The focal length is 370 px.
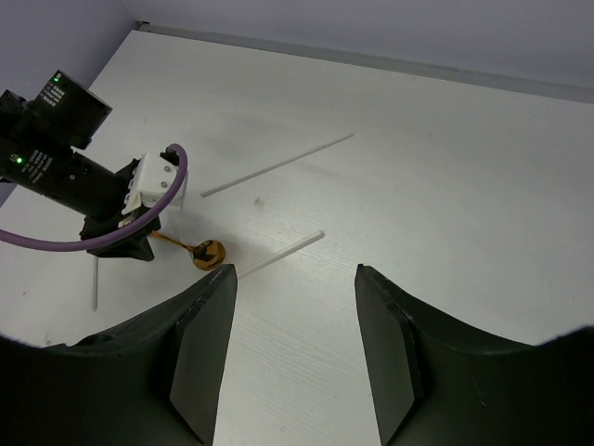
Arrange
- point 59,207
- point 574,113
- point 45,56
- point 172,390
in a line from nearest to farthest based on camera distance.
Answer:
point 172,390, point 574,113, point 59,207, point 45,56

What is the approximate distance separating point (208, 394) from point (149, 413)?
4.3 cm

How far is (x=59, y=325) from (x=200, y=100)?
40.8 cm

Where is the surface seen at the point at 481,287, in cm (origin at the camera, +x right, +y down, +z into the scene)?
(19.7, 6.9, 38.2)

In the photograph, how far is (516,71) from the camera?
47.5 cm

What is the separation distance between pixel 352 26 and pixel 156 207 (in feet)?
1.320

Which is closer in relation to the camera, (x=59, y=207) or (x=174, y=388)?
(x=174, y=388)

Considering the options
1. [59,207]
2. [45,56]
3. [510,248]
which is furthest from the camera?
[45,56]

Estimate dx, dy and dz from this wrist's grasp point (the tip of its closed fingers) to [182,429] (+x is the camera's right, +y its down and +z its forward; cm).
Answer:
(-2.6, 2.7, -6.5)

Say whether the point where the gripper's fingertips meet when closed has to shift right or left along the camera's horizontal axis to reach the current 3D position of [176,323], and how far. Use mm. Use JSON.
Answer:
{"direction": "left", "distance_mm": 28}

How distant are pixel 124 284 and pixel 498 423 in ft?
1.767

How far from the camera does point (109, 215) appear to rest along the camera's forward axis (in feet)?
1.277

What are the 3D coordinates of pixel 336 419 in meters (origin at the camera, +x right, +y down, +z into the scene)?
(0.044, 0.203, 0.372)

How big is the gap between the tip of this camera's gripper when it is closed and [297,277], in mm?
299

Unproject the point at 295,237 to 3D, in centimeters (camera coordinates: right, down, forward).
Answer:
(0.2, 2.0, 46.7)

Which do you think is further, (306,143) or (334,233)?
(306,143)

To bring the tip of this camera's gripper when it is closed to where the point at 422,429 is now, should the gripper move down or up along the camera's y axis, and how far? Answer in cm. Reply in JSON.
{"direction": "down", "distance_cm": 2.0}

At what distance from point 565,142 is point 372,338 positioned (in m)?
0.438

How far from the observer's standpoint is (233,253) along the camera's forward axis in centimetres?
48.3

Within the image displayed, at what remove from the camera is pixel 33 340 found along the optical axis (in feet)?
1.704

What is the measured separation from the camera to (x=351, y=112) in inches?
20.44

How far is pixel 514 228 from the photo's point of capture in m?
0.396

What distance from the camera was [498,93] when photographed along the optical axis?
1.526 ft

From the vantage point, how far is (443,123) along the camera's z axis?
0.471m

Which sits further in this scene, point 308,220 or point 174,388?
point 308,220

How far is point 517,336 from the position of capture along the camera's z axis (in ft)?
1.167

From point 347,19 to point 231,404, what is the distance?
53.7cm
